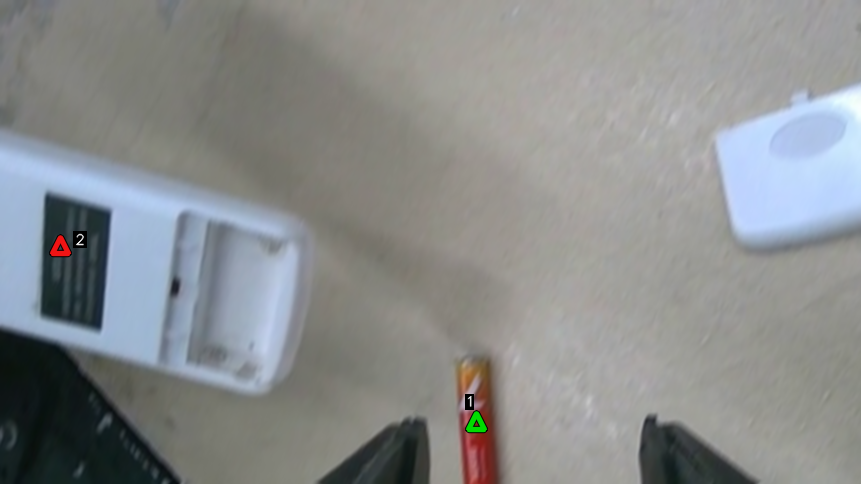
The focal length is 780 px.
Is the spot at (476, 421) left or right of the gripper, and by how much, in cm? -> left 2.0
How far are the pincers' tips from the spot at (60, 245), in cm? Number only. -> 14.2
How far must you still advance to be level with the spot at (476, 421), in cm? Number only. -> 5.6
